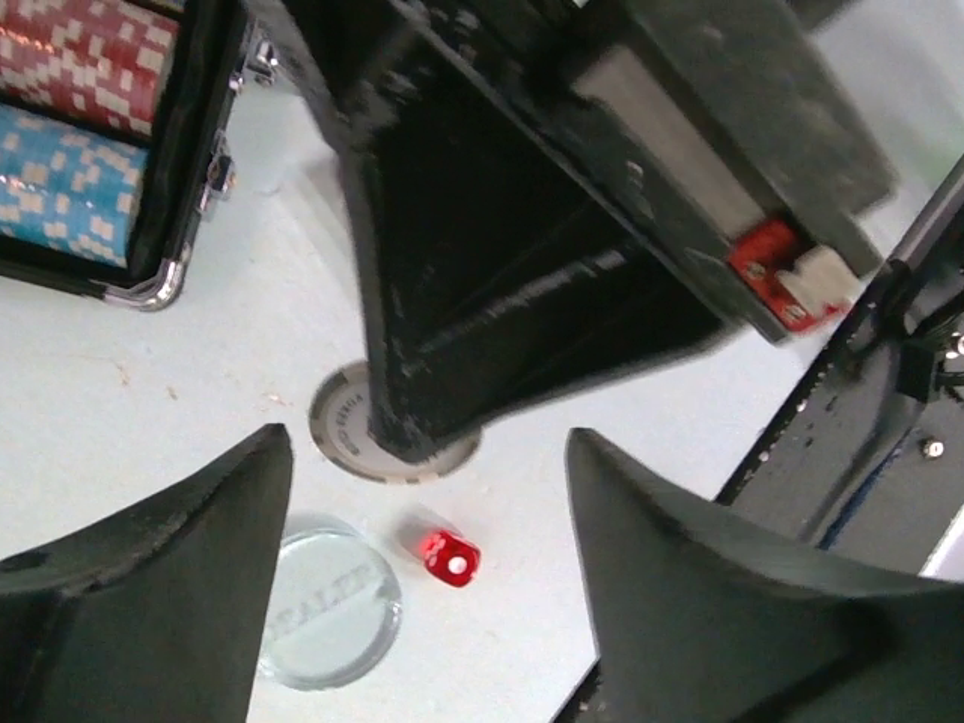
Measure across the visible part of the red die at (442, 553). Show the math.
Actual span ≈ 2.5 cm
Edges: (423, 543), (475, 572)
Apparent span = √((475 − 423)² + (572 − 543)²) = 60 px
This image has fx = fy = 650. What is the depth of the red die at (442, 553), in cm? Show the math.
Distance from the camera = focal length × actual span ÷ apparent span = 650 × 2.5 ÷ 60 = 27.1 cm
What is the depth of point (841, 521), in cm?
32.5
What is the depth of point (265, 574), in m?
0.124
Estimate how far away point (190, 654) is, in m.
0.087
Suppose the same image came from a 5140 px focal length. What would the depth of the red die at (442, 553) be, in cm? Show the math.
Distance from the camera = focal length × actual span ÷ apparent span = 5140 × 2.5 ÷ 60 = 214.2 cm
